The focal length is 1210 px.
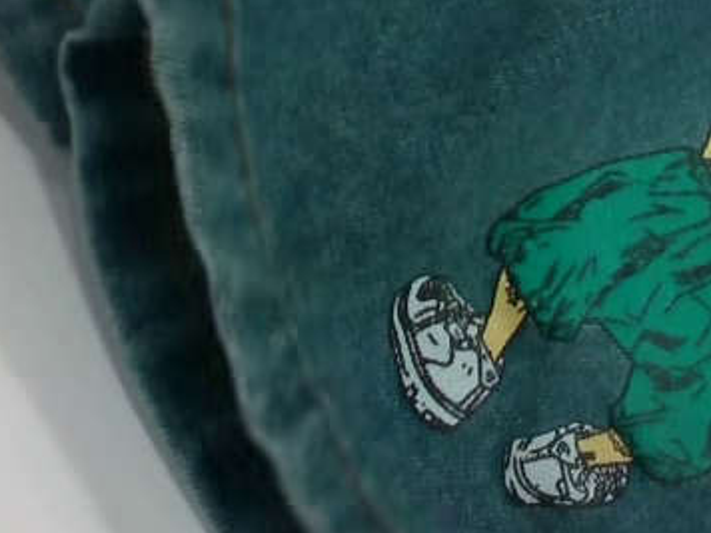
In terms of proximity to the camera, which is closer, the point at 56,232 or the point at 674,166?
the point at 56,232

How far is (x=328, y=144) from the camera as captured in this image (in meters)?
0.203

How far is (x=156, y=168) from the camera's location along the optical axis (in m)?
0.193

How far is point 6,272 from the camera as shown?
0.610 ft

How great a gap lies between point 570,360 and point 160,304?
7.2 centimetres

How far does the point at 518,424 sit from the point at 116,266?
71mm

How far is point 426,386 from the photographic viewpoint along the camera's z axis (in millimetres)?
199

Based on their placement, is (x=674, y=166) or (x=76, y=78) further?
(x=674, y=166)

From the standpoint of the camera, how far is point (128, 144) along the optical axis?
0.628 feet

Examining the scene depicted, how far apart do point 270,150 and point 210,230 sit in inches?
0.71

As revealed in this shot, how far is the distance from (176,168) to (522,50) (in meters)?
0.069

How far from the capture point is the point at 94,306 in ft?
0.620

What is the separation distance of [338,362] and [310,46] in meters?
0.054

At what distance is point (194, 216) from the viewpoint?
18.7 centimetres

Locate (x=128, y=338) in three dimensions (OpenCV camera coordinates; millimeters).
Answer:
(-34, 11, 187)

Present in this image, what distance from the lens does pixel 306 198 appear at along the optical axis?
0.199 metres

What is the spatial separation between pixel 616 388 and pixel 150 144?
0.091 m

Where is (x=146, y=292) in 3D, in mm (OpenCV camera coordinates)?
(-32, 4, 189)

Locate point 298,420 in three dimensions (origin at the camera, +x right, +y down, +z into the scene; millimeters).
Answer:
(-9, 24, 188)

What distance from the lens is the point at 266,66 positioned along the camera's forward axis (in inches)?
7.83
